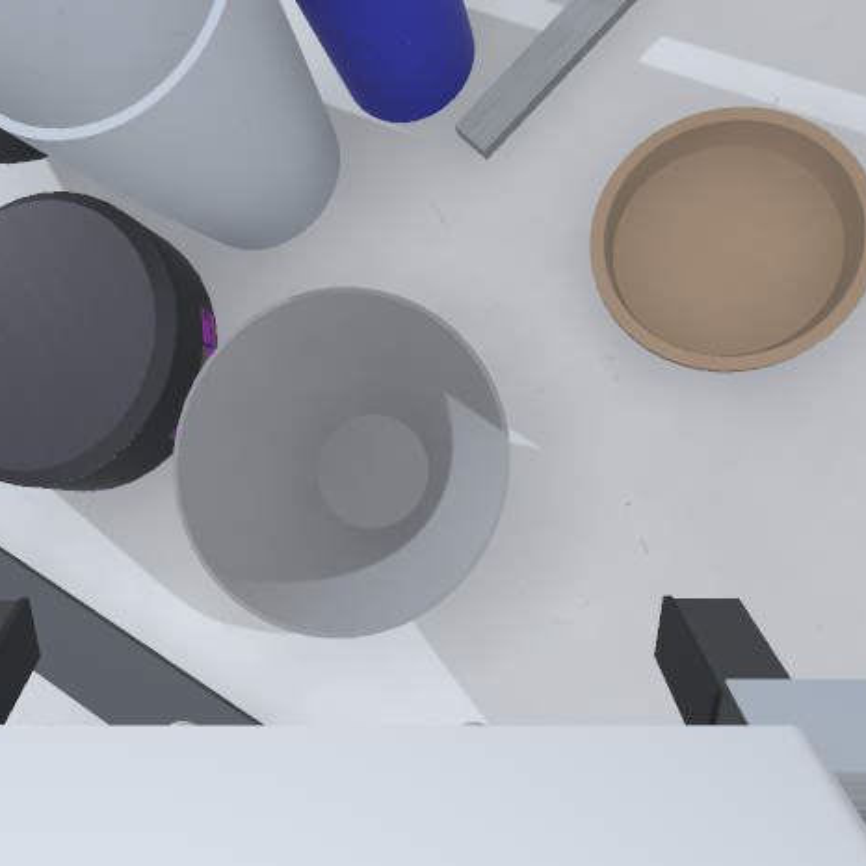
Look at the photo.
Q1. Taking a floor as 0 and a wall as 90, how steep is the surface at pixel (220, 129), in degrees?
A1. approximately 86 degrees

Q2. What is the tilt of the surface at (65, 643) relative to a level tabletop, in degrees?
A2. approximately 0 degrees

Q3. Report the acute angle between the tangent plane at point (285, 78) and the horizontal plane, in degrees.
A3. approximately 85 degrees

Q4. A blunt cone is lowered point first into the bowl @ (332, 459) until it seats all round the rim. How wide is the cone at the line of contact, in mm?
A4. approximately 83 millimeters

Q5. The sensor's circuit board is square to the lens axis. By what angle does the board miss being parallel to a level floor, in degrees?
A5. approximately 13 degrees

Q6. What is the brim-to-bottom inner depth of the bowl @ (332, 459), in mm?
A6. approximately 37 millimeters

